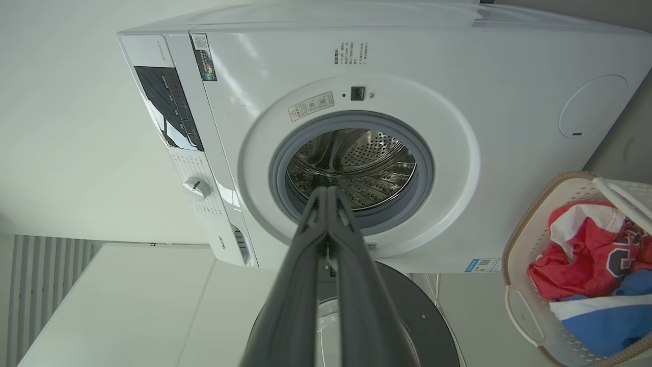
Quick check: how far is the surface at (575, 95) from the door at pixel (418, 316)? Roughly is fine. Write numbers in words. fifty-two centimetres
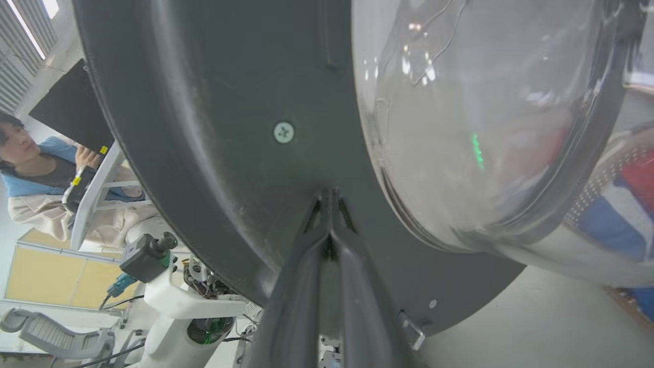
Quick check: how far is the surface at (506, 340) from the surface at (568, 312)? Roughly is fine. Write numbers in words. thirteen centimetres
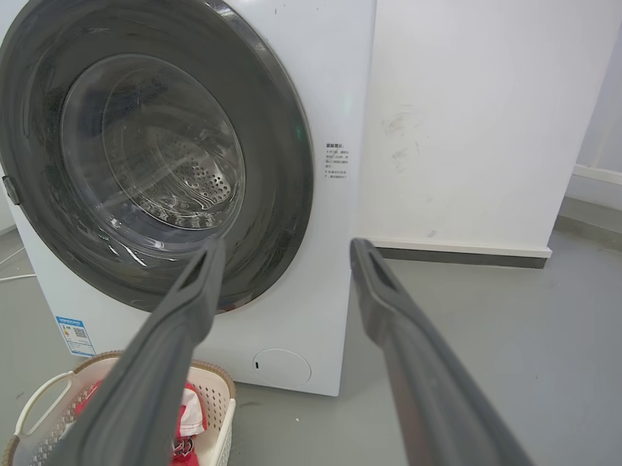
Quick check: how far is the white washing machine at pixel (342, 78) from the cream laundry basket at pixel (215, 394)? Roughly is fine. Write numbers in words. fifty-three centimetres
